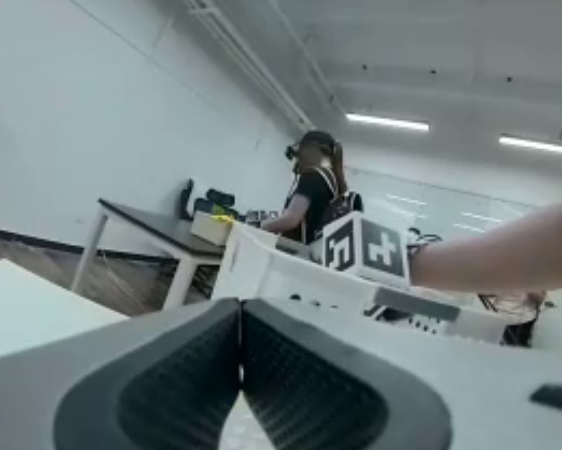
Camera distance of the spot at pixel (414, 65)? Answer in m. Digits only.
4.22

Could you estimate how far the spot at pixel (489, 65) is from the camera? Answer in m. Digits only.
3.61

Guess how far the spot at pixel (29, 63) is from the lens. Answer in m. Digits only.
1.91

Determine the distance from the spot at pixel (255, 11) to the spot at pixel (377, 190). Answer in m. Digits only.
3.55

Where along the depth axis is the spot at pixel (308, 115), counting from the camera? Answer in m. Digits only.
5.64

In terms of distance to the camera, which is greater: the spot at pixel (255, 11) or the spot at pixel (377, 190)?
spot at pixel (377, 190)

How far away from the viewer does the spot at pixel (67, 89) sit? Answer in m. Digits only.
2.29

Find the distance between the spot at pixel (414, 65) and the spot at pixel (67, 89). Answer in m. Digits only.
4.47

